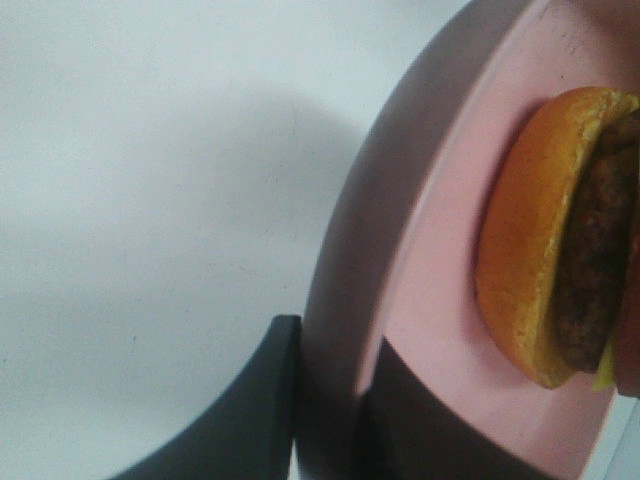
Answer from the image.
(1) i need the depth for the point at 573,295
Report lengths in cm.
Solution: about 13.9 cm
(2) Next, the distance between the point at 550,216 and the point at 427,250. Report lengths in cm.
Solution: about 3.5 cm
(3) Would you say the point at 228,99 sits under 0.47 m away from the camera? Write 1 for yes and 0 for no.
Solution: 1
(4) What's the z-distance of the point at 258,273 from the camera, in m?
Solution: about 0.323 m
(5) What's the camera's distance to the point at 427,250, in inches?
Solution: about 5.6 in
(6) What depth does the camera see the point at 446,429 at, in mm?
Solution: about 71 mm
